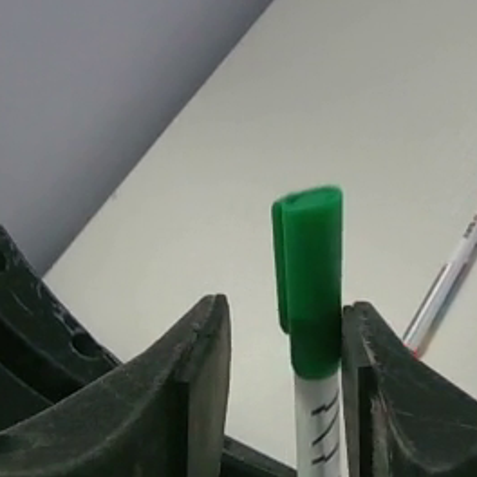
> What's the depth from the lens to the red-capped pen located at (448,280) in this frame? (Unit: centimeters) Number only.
38.5
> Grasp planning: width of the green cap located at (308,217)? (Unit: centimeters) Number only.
1.2
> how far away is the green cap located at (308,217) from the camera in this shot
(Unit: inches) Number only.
5.1
